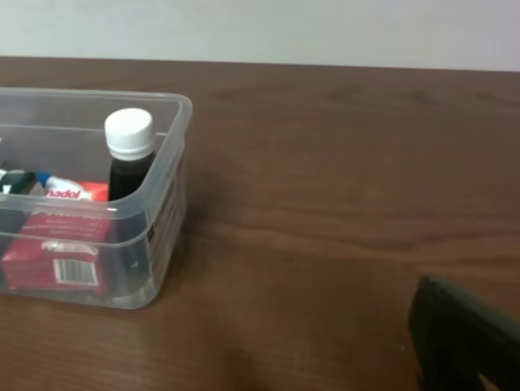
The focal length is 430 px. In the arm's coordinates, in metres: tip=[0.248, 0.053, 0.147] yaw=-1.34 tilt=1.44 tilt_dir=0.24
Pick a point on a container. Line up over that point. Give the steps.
Container: pixel (48, 120)
Spot straight below the gripper: below the picture
Error right in the picture ≈ -0.133 m
Error up in the picture ≈ 0.249 m
Picture right, in the arm's axes = (cos(yaw), sin(yaw)) = (cos(-1.34), sin(-1.34)) = (0.229, -0.973)
Picture up, in the arm's axes = (-sin(yaw), cos(yaw)) = (0.973, 0.229)
Move = error right × picture right + error up × picture up = -0.133 × (0.229, -0.973) + 0.249 × (0.973, 0.229) = (0.212, 0.186) m
New position = tip + move = (0.248, 0.053) + (0.212, 0.186) = (0.460, 0.239) m
Length of the move = √(0.212² + 0.186²) = 0.282 m
Lined up before moving (within 0.02 m)? 0.282 ≥ 0.02, so no
